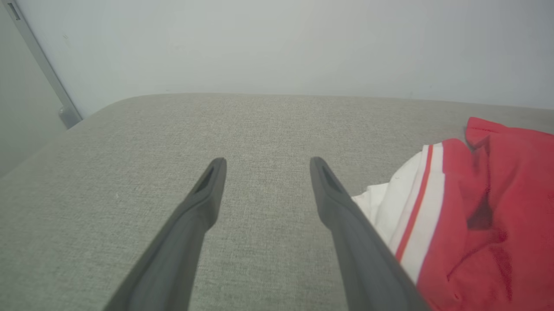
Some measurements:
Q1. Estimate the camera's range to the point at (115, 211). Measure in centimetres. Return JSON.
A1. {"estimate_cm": 18.1}

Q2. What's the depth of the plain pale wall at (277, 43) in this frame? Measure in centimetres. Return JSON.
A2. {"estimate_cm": 48.2}

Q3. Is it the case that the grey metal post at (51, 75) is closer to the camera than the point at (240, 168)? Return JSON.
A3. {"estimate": false}

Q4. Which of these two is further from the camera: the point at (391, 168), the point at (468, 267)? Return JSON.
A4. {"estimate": "point at (391, 168)"}

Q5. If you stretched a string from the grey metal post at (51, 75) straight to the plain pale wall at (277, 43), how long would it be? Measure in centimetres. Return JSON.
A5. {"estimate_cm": 65.9}

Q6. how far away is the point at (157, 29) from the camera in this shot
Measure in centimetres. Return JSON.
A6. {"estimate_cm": 48.8}

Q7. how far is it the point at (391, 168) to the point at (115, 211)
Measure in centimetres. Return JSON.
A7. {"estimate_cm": 26.1}

